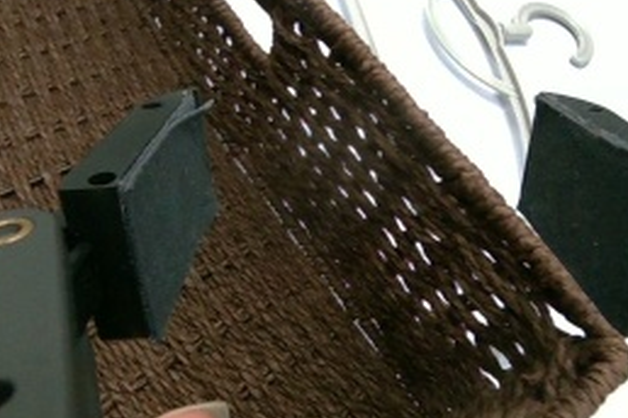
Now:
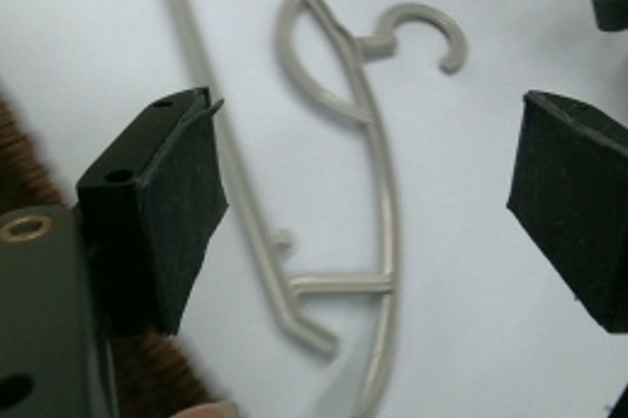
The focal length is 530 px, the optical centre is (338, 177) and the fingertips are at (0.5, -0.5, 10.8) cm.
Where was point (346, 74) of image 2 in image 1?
[488, 52]
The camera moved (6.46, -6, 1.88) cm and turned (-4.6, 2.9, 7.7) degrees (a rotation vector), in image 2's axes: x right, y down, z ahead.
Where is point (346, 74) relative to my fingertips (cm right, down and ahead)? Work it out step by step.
In image 1: (488, 52)
Lens distortion: small
With the camera's turn undone = (488, 52) rotated by (4.6, -2.9, -7.7) degrees = (442, -10)
Disparity in x = 442 − 346 = 96 px
Pixels from centre = 442 − 338 = 104 px
Depth = (focal length × move right − pixels from centre × move ahead) / disparity = (530 × 6.46 − 104 × 1.88) / 96 = (3423.8 − 195.52) / 96 = 3228.28 / 96 = 33.6 cm
Right of the camera = (x − centre x) × depth / focal length = (346 − 338) × 33.6 / 530 = 0.5 cm
Down from the camera = (y − centre y) × depth / focal length = (74 − 177) × 33.6 / 530 = -6.5 cm
Offset = (right, down, depth) − fingertips = (0.5, -6.5, 33.6) − (0.5, -0.5, 10.8) = (0.0, -6.0, 22.8) cm
Would closing now pinch that exact spot? no
